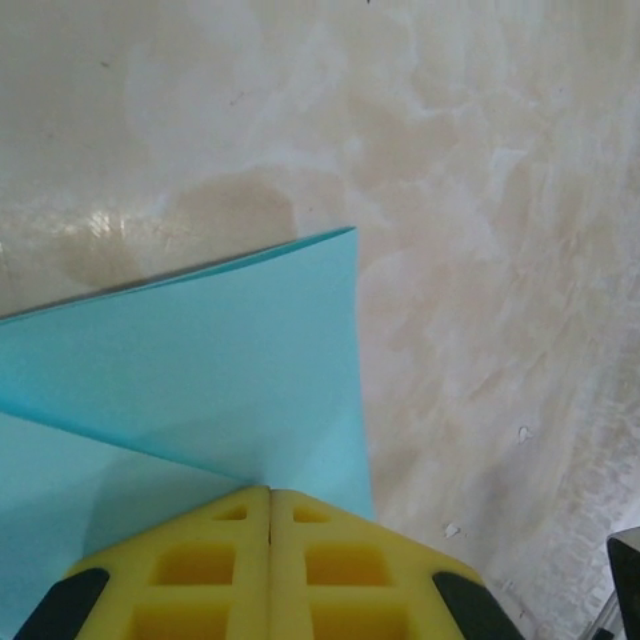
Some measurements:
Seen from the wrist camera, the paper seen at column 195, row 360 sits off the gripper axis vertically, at 1.3 inches up.
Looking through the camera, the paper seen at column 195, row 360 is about 3.1 inches away.
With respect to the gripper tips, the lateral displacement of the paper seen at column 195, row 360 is 0.4 inches left.
